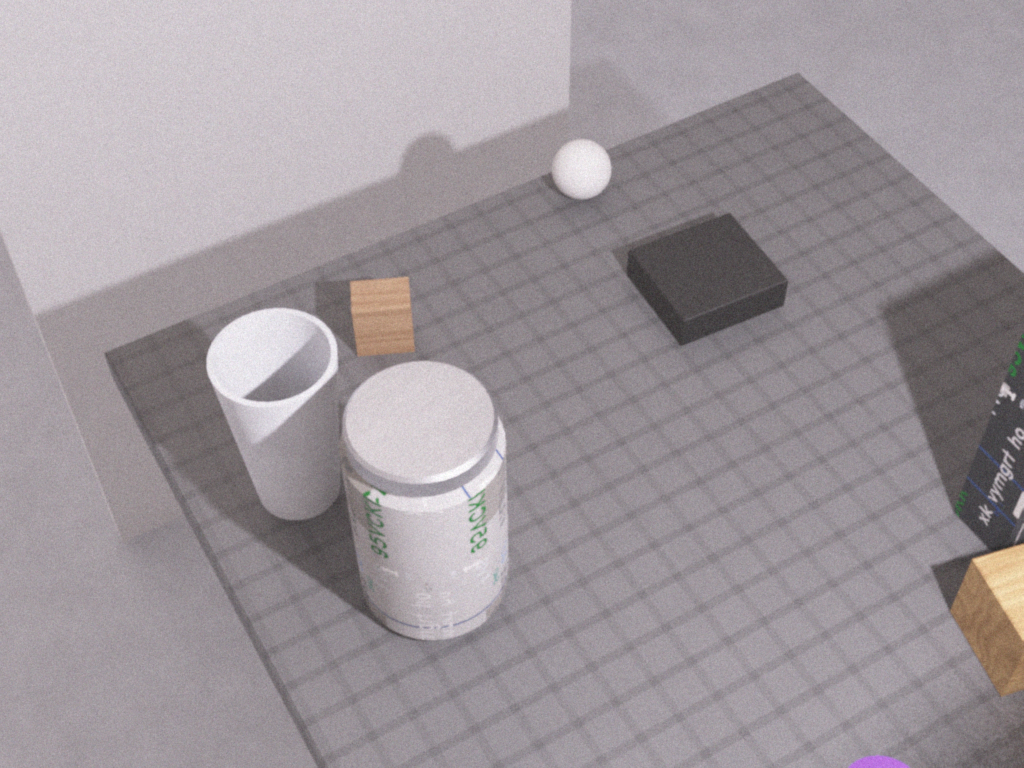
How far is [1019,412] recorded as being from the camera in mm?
731

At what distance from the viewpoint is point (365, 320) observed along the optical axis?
2.870 feet

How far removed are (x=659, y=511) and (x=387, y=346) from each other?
20.0 centimetres

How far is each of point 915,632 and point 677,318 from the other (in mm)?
237

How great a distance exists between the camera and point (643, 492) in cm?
83.1

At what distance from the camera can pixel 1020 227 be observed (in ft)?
6.142

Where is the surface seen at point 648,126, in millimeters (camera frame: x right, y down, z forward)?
(188, -355, 2006)

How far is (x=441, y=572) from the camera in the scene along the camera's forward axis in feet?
2.347

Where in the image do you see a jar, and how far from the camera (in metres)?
(427,498), 0.673 metres

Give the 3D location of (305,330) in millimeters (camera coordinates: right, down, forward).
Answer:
(-110, -28, 772)

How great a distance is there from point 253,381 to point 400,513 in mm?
160

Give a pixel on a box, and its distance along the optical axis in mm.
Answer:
[706,278], 905 mm

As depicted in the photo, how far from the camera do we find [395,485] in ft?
2.184

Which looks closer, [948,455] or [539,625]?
[539,625]

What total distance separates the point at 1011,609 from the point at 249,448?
396mm

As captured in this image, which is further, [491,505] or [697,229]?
[697,229]

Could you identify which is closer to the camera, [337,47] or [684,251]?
[684,251]

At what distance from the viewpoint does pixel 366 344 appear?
891 mm

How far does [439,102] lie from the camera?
1374 mm
